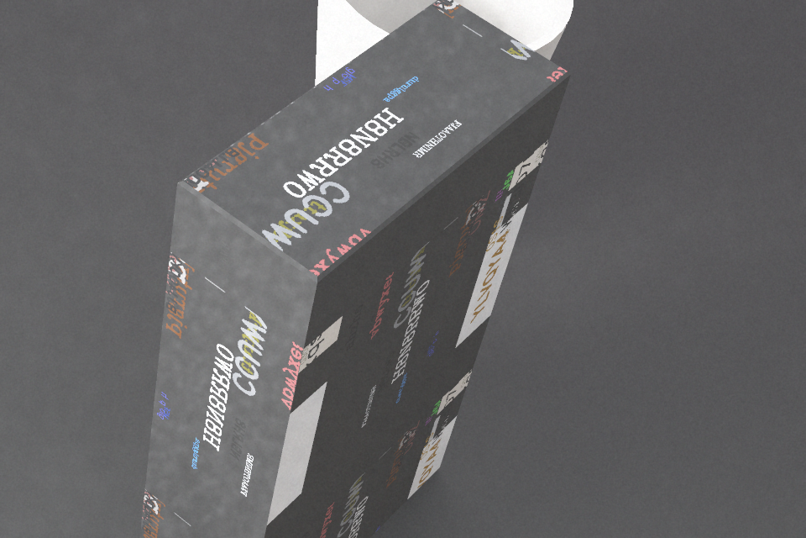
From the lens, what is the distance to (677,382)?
54.6cm

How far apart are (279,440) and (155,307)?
17.1 centimetres

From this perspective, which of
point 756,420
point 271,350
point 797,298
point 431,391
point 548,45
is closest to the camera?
point 271,350

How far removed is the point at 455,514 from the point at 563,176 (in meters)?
0.16

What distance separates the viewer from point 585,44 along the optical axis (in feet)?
2.17

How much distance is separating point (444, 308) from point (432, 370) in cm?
3.0

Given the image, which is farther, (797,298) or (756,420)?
(797,298)

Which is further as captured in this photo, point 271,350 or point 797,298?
point 797,298

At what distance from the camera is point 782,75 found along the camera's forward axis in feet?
2.20

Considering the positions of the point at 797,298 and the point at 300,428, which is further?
the point at 797,298

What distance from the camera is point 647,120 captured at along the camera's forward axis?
0.64 m

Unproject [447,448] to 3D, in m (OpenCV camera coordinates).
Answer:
(0.014, 0.057, 0.510)

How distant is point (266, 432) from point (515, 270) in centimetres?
21.4

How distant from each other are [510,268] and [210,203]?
24.5 centimetres

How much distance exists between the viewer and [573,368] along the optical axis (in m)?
0.54

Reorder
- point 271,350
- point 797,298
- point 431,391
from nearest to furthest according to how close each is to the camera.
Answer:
point 271,350 → point 431,391 → point 797,298

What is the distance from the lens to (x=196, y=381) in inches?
14.80

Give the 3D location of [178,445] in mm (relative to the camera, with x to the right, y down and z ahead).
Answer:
(-55, 43, 398)

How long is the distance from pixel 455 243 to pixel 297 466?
6.5 centimetres

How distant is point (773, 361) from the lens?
560 mm

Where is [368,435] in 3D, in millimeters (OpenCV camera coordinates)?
(-9, 43, 420)

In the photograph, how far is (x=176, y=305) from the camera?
0.36 metres

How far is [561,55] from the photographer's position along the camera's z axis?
653mm
